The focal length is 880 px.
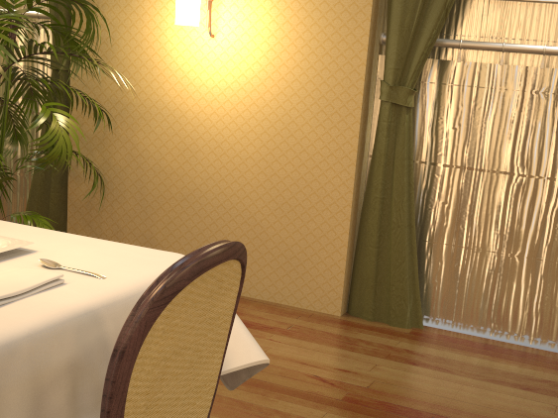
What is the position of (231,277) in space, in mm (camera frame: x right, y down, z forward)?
(-88, 127, 1619)

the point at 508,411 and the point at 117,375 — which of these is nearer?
the point at 117,375

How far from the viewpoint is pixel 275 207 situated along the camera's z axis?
435 centimetres

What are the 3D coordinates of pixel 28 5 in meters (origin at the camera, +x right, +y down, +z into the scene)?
(-1.13, -0.92, 3.99)

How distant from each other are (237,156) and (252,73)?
1.34 feet

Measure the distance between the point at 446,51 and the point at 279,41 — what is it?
775mm

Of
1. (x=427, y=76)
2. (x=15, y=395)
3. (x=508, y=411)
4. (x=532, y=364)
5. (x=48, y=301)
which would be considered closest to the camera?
(x=15, y=395)

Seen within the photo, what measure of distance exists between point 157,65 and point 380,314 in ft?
5.53

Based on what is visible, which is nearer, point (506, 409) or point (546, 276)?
point (506, 409)

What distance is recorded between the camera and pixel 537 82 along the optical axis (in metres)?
3.95

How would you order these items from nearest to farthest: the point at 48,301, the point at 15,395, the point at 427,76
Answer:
the point at 15,395
the point at 48,301
the point at 427,76

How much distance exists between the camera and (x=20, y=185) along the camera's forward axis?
5.21 metres

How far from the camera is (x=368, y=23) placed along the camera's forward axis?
404 cm

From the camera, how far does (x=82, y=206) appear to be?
15.8 ft

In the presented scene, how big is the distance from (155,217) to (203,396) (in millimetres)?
3016

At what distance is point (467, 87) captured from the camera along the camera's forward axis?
13.4 feet

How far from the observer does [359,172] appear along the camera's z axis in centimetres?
422

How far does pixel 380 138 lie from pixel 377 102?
23 cm

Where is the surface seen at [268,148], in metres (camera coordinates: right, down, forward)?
(-0.05, -0.30, 4.32)

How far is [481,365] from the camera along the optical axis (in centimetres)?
377

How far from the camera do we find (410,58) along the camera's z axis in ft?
13.2

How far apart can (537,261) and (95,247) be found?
2477 millimetres

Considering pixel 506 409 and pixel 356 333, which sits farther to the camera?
pixel 356 333
